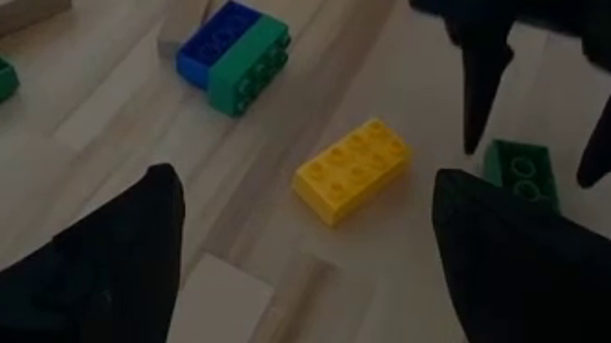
Scanning the image column by column from left to right, which do you reach first, the tan wooden block at (4, 11) or the yellow brick at (362, 162)? the tan wooden block
If the image were rotated 180 degrees in its own plane, which side of the tan wooden block at (4, 11) would the yellow brick at (362, 162) be on, left or right? left
If the image is read out row by row starting from the top, is the tan wooden block at (4, 11) reached after the yellow brick at (362, 162)? no
